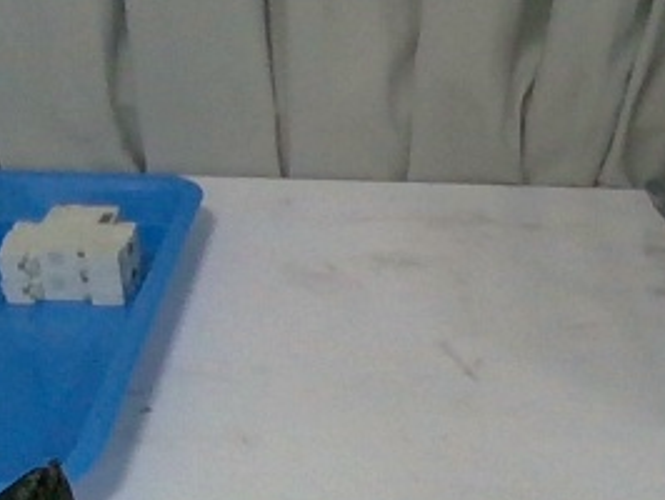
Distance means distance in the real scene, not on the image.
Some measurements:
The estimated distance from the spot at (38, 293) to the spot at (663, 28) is 444 millimetres.
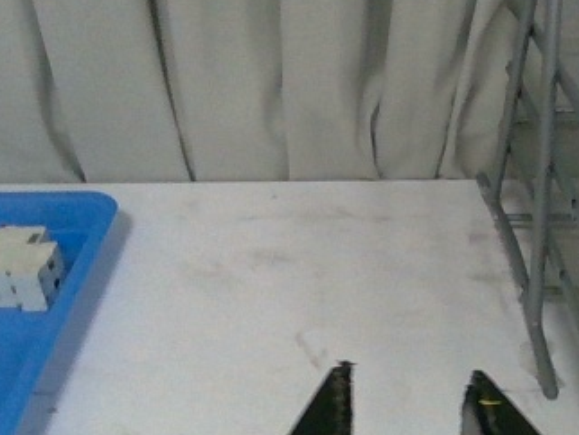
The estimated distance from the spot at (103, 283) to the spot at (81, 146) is 156 millimetres.
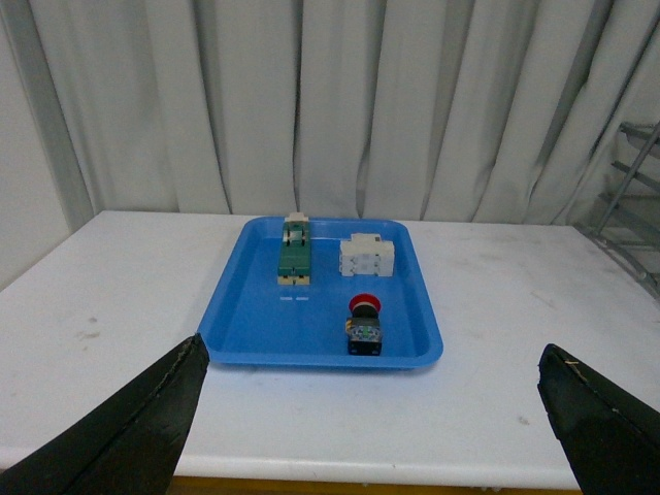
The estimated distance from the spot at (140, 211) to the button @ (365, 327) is 529 millimetres.
